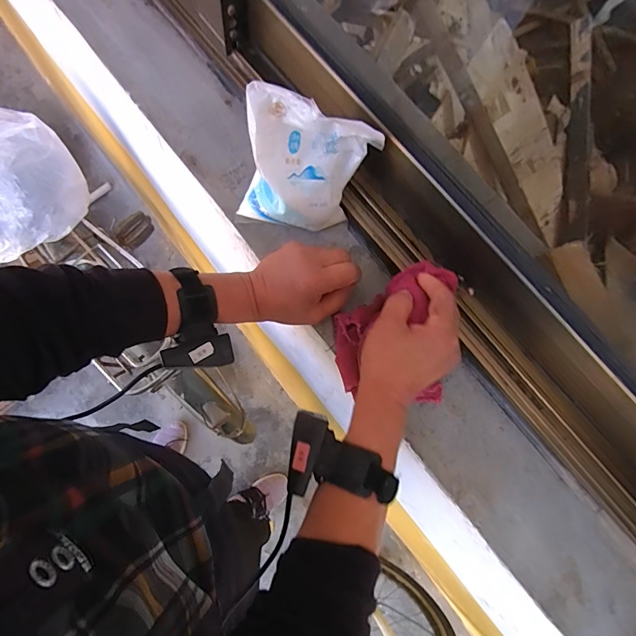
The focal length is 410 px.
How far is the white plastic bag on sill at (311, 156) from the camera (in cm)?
38.4
